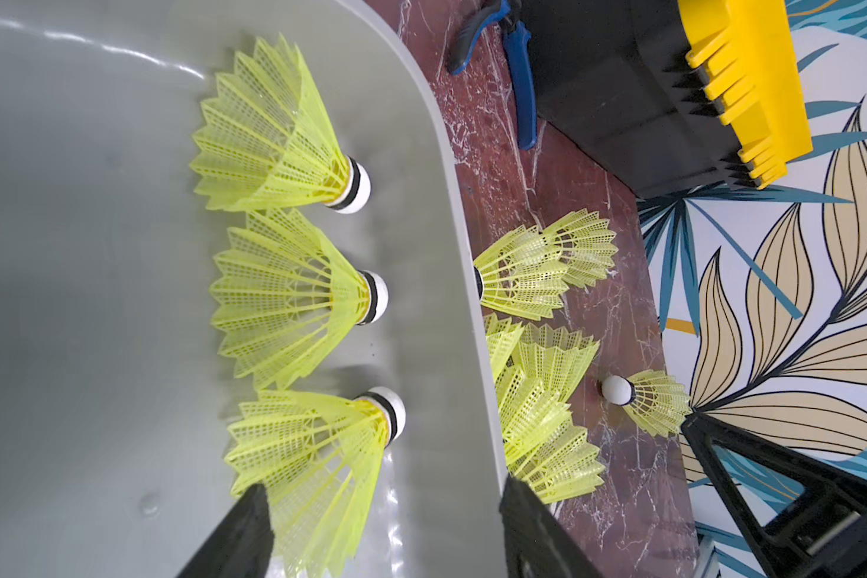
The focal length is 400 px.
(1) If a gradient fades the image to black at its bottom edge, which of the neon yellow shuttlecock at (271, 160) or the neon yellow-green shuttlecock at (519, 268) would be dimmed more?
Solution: the neon yellow-green shuttlecock
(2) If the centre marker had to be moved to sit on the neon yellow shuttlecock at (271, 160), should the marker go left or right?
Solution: left
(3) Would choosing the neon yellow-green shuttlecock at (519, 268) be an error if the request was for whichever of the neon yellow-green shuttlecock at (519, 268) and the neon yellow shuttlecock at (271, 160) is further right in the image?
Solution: no
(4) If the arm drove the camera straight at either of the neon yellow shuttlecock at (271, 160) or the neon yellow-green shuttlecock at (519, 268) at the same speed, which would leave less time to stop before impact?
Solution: the neon yellow shuttlecock
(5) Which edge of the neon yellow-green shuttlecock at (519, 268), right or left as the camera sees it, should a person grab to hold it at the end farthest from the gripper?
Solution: right
